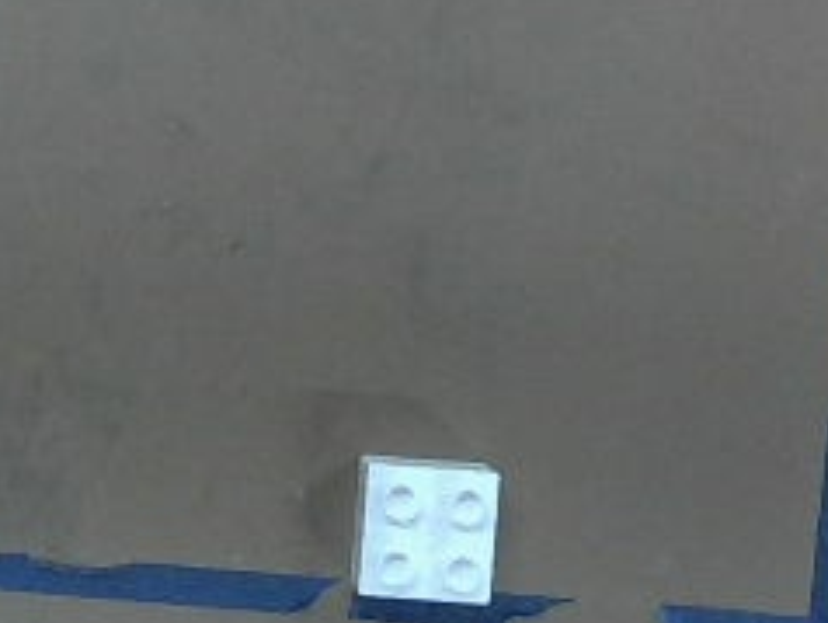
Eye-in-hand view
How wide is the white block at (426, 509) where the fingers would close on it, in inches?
1.3 inches.
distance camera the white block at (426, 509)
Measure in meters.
0.386 meters.
